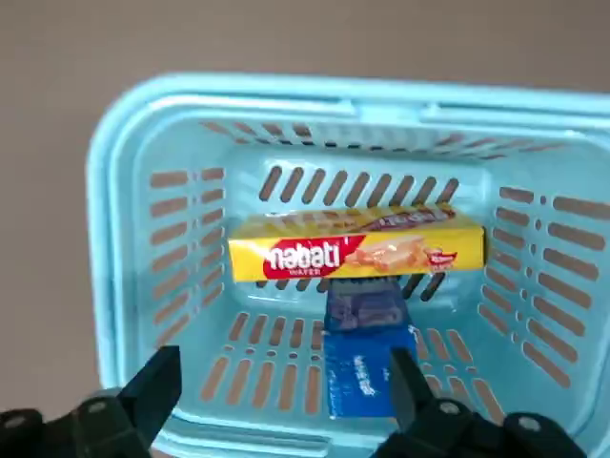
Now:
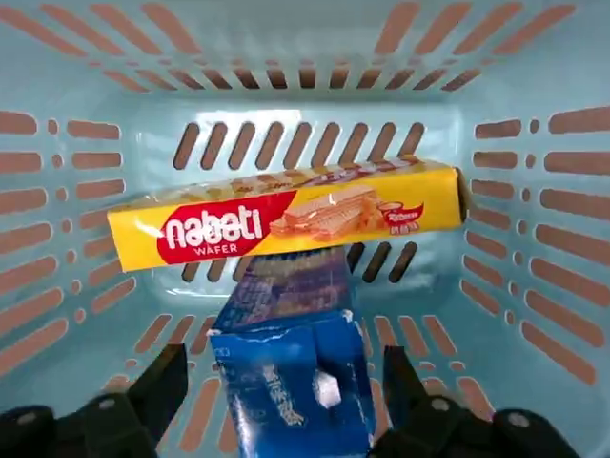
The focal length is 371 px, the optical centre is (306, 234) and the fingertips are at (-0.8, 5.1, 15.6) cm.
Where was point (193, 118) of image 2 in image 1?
[277, 163]
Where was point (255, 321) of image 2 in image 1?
[349, 327]
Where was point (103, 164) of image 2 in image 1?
[214, 198]
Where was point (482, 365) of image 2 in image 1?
[491, 371]
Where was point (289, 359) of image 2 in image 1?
[372, 353]
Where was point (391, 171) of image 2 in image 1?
[434, 223]
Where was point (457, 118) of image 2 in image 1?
[486, 178]
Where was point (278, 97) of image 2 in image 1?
[347, 153]
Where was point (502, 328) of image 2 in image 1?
[508, 345]
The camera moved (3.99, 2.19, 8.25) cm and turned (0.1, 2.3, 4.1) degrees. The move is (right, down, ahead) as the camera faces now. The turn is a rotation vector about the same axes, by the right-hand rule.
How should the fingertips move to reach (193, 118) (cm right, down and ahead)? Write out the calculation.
Match in image 1: (277, 163)
Lens distortion: small
Corrected for the turn = (277, 163) rotated by (-0.1, -2.3, -4.1) degrees = (257, 166)
Disparity in x = 257 - 193 = 64 px
Pixels from centre = 257 - 306 = -49 px
Depth = (focal length × move right - pixels from centre × move ahead) / disparity = (371 × 3.99 - (-49) × 8.25) / 64 = (1480.29 - (-404.25)) / 64 = 1884.54 / 64 = 29.4 cm
Right of the camera = (x - centre x) × depth / focal length = (193 - 306) × 29.4 / 371 = -9.0 cm
Down from the camera = (y - centre y) × depth / focal length = (118 - 234) × 29.4 / 371 = -9.2 cm
Offset = (right, down, depth) - fingertips = (-9.0, -9.2, 29.4) - (-0.8, 5.1, 15.6) = (-8.2, -14.3, 13.8) cm
Between the fingers? no
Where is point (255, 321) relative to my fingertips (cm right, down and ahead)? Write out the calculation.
Match in image 1: (349, 327)
Lens distortion: small
Corrected for the turn = (349, 327) rotated by (-0.1, -2.3, -4.1) degrees = (341, 325)
Disparity in x = 341 - 255 = 86 px
Pixels from centre = 341 - 306 = 35 px
Depth = (focal length × move right - pixels from centre × move ahead) / disparity = (371 × 3.99 - 35 × 8.25) / 86 = (1480.29 - 288.75) / 86 = 1191.54 / 86 = 13.9 cm
Right of the camera = (x - centre x) × depth / focal length = (255 - 306) × 13.9 / 371 = -1.9 cm
Down from the camera = (y - centre y) × depth / focal length = (321 - 234) × 13.9 / 371 = 3.3 cm
Offset = (right, down, depth) - fingertips = (-1.9, 3.3, 13.9) - (-0.8, 5.1, 15.6) = (-1.1, -1.8, -1.7) cm
Between the fingers? no
